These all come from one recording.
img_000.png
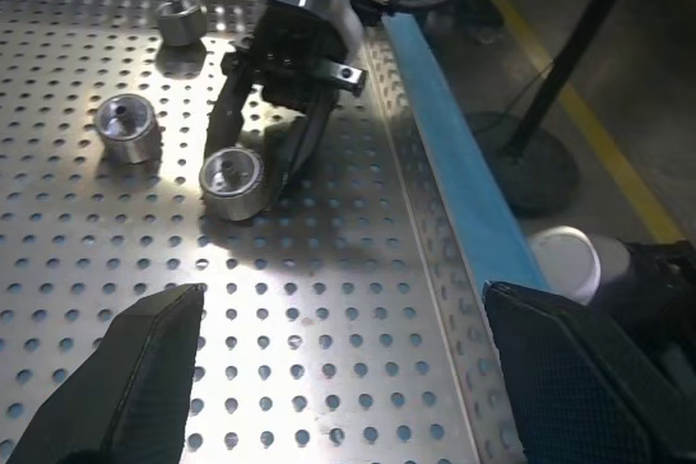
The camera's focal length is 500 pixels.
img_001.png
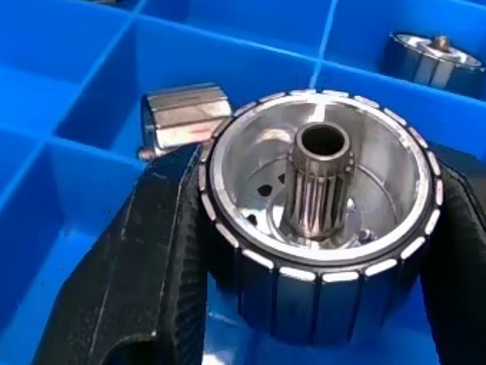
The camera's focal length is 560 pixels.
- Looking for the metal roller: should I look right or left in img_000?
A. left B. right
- A. left
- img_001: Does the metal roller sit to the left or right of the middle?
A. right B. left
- A. right
